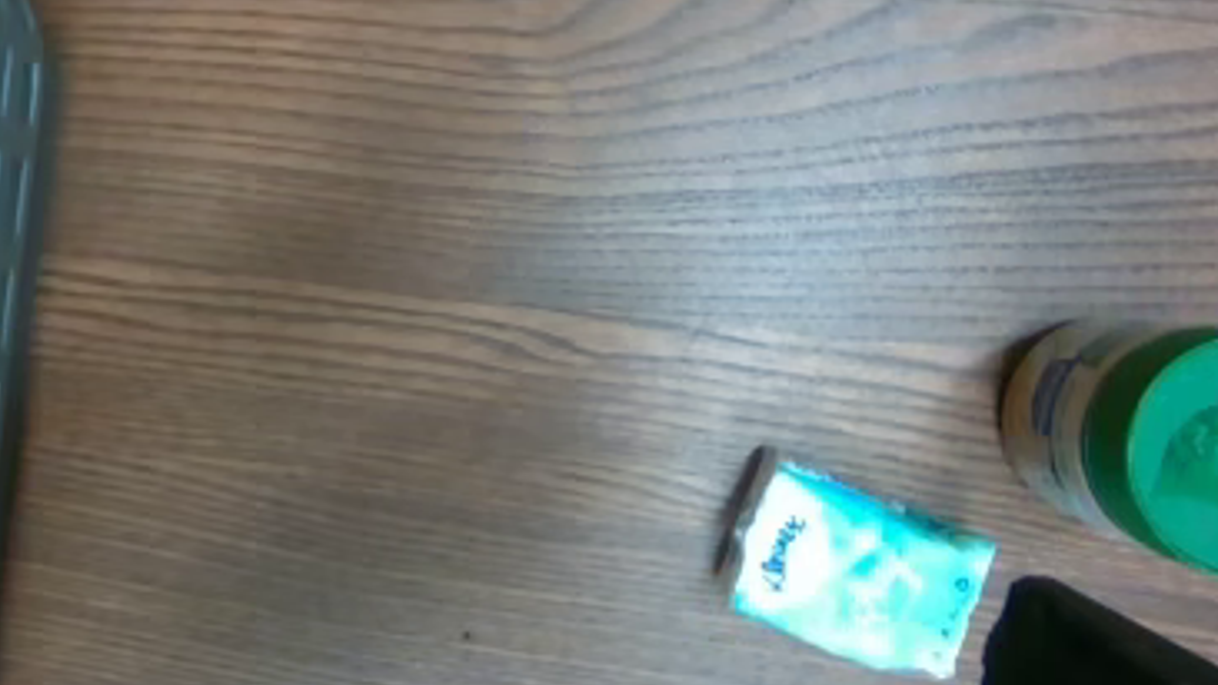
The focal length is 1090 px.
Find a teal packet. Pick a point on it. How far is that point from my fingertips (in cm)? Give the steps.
Where the fingertips would meet: pixel (463, 622), depth ~ 9.5 cm
Teal packet: pixel (856, 573), depth ~ 34.3 cm
Forward = object depth - fingertip depth = 34.3 - 9.5 = 24.8 cm
Right of the fingertips ~ 12.3 cm
Down from the fingertips ~ 7.3 cm
Straight-line distance = sqrt(forward**2 + right**2 + down**2) = sqrt(24.8**2 + 12.3**2 + 7.3**2) = 28.6 cm
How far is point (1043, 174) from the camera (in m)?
0.37
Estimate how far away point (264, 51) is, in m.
0.39
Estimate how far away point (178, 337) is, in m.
0.39
